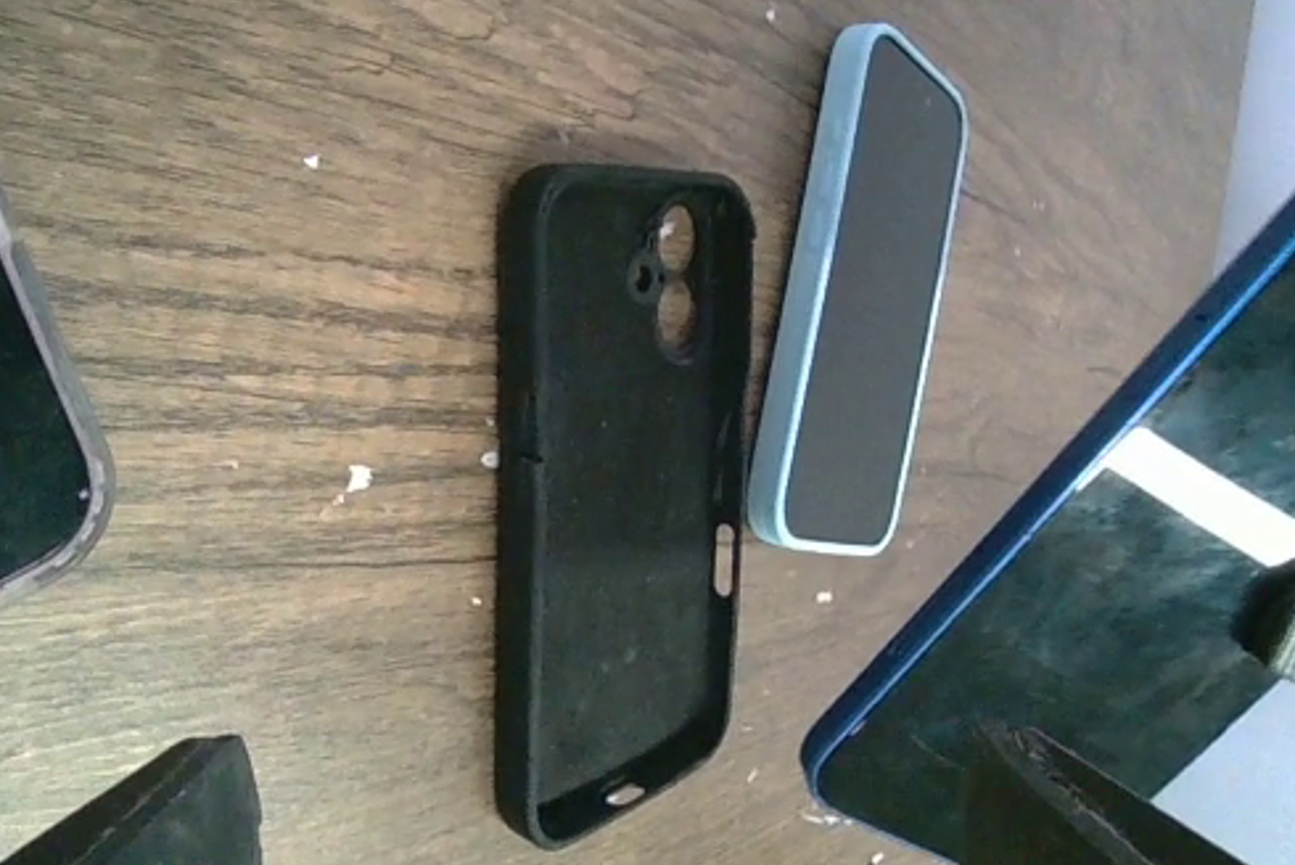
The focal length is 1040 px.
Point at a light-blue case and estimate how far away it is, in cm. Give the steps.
Position in the image: (865, 289)
Edge pixels: (813, 550), (911, 47)
Size in the image = sqrt((911 - 813)**2 + (550 - 47)**2) = 512 px
Actual size ~ 15.1 cm
Distance = focal length * actual size / size in the image = 1040 * 15.1 / 512 = 30.7 cm
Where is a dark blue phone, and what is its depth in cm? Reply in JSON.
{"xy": [1148, 567], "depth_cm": 18.2}
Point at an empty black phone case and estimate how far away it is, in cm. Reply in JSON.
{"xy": [619, 501], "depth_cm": 24.2}
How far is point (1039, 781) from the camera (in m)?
0.078
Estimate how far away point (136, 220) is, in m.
0.155
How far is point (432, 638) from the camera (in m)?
0.210
